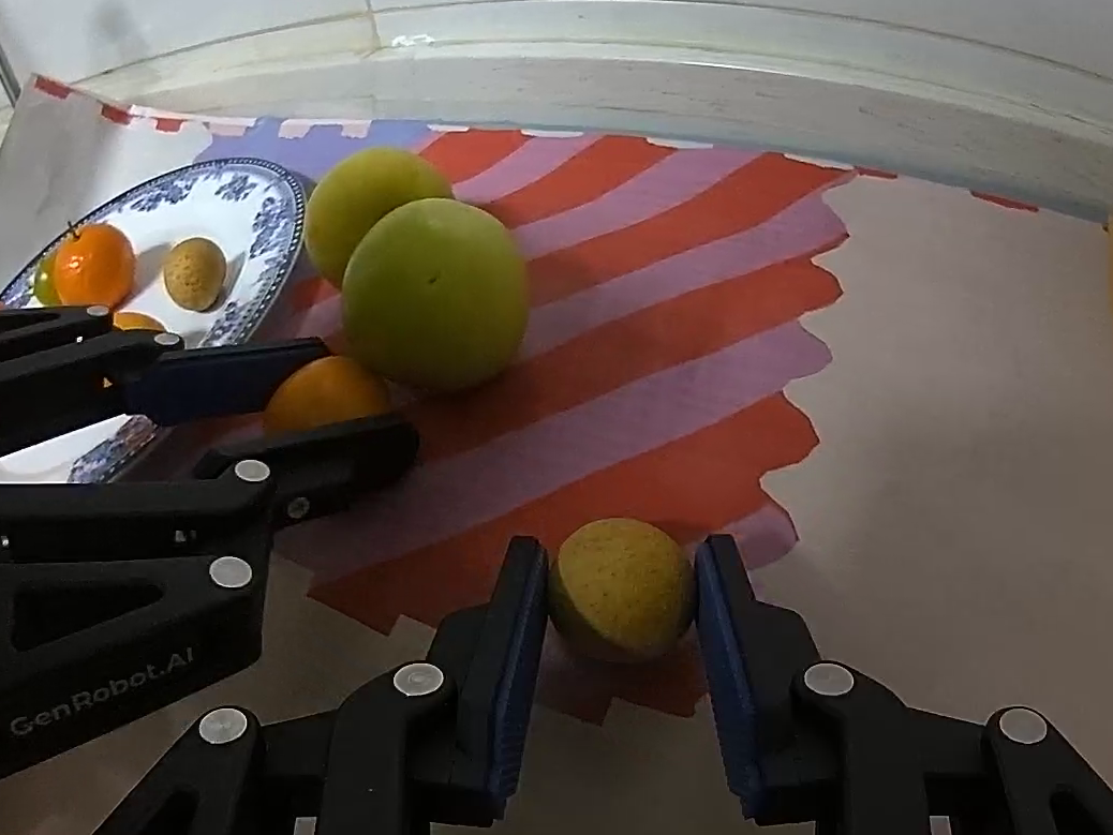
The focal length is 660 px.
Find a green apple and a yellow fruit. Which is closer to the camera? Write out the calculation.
Green apple: at (434, 285), depth ≈ 14.9 cm
Yellow fruit: at (619, 576), depth ≈ 10.6 cm
Comparison: 10.6 < 14.9
Closer to the camera: yellow fruit
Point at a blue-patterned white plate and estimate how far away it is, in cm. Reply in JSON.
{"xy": [243, 203], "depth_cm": 25.0}
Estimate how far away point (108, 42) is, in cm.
31.1
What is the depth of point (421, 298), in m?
0.15
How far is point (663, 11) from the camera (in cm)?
21.5
